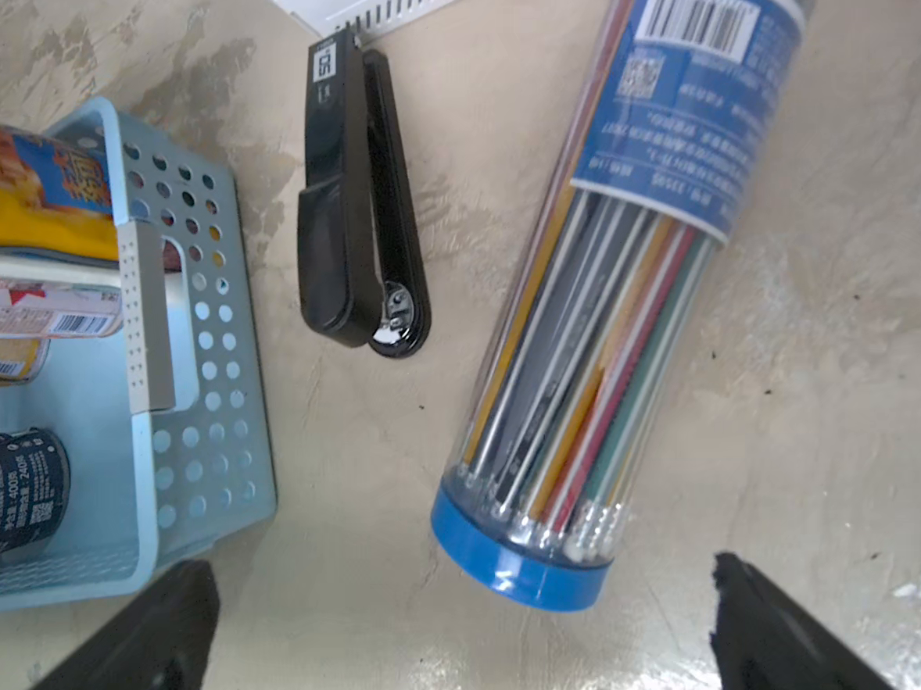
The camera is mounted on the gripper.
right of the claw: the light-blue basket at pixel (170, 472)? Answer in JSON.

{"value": false}

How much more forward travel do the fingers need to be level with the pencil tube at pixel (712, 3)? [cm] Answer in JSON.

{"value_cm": 11.7}

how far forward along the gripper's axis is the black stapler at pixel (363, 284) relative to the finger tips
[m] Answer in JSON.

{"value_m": 0.137}

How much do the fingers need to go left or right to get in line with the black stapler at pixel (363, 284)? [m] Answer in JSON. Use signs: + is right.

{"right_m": -0.043}

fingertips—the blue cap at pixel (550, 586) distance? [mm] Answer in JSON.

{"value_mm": 86}

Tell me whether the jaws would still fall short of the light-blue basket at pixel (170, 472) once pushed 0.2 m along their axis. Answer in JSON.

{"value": false}

